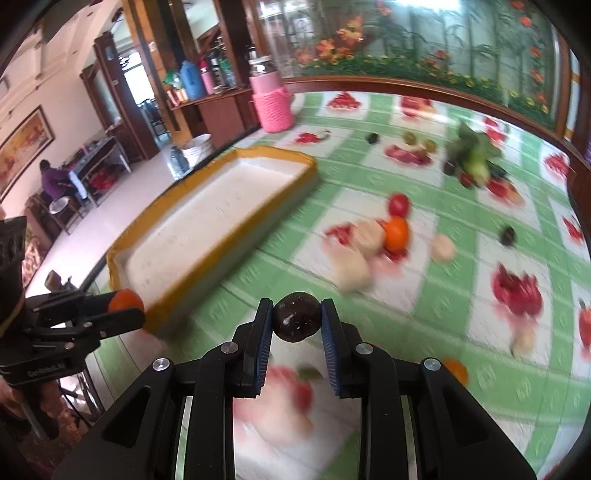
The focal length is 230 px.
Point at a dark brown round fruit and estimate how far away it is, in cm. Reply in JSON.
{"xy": [296, 321], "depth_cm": 10.9}
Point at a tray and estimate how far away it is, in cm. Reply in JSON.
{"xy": [277, 157], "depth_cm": 32.7}
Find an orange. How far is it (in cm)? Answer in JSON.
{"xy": [124, 300], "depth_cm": 13.9}
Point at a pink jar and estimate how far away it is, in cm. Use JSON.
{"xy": [272, 105], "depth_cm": 42.2}
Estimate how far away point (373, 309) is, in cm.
18.7
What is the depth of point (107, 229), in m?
1.927
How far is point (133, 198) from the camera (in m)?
2.188
